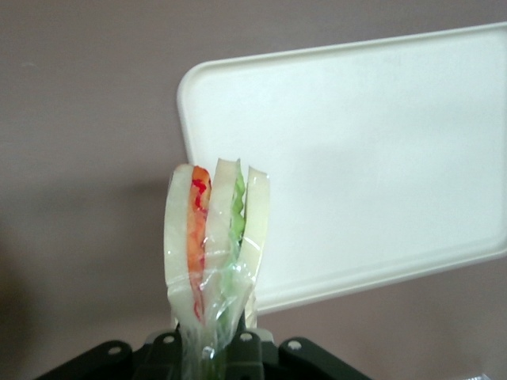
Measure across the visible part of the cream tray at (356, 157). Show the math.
Physical span ≈ 27.6 cm
Edges: (339, 45), (372, 287)
Span in pixels = √((372 - 339)² + (287 - 45)²) = 244 px
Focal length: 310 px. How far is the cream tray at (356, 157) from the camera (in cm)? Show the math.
Depth = focal length × physical span / span in pixels = 310 × 27.6 / 244 = 35.1 cm
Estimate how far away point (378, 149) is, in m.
0.338
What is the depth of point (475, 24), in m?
0.330
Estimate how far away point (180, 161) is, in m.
0.310
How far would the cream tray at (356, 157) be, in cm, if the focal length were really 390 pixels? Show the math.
Depth = focal length × physical span / span in pixels = 390 × 27.6 / 244 = 44.1 cm
